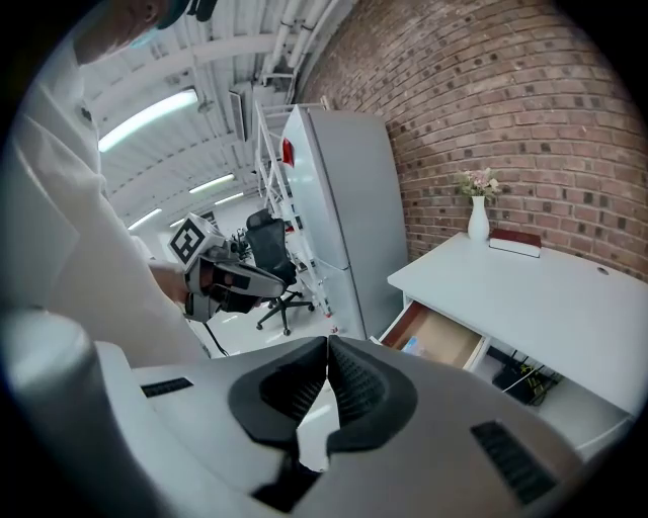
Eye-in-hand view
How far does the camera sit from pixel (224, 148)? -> 2413 mm.
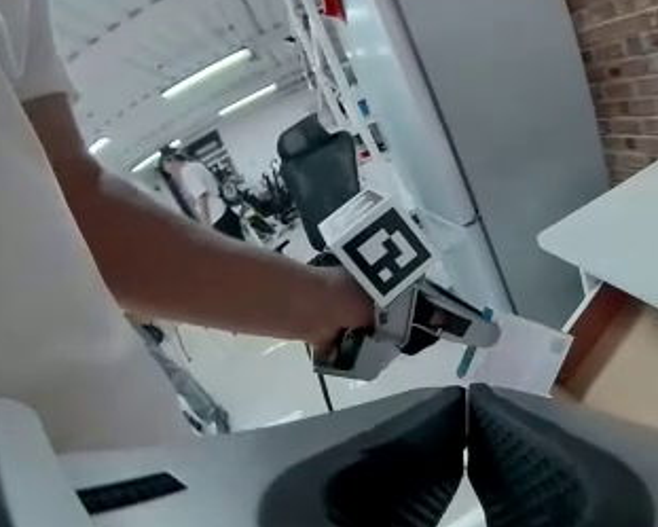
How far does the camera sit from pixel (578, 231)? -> 400 mm.
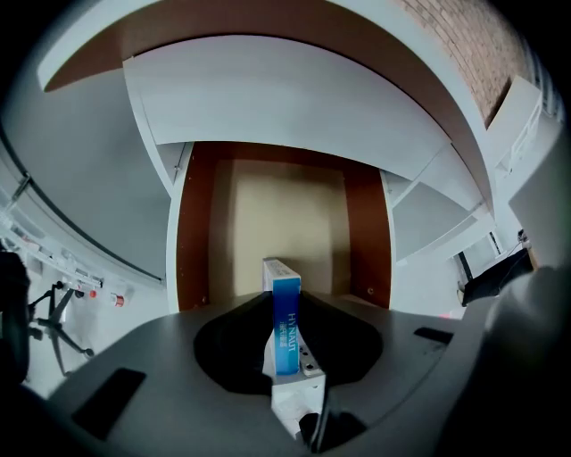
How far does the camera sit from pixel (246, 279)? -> 240 mm.
